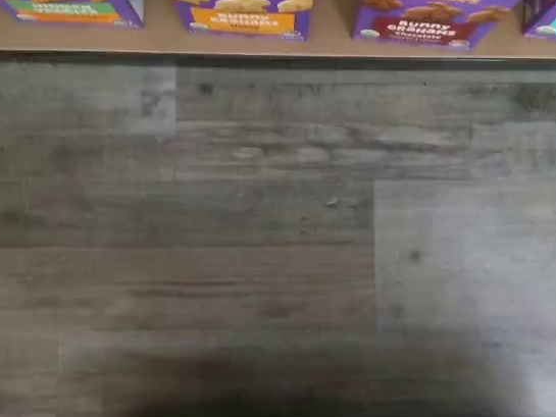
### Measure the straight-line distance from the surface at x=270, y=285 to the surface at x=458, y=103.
About 33.0 centimetres.

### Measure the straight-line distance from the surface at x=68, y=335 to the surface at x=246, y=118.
About 34.1 centimetres.

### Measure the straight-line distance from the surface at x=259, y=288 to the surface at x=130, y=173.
About 21.3 centimetres.

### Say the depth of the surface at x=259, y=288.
Its depth is about 76.0 centimetres.

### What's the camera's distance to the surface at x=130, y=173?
About 76.8 centimetres from the camera.

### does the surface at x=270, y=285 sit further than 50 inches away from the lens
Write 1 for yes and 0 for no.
0

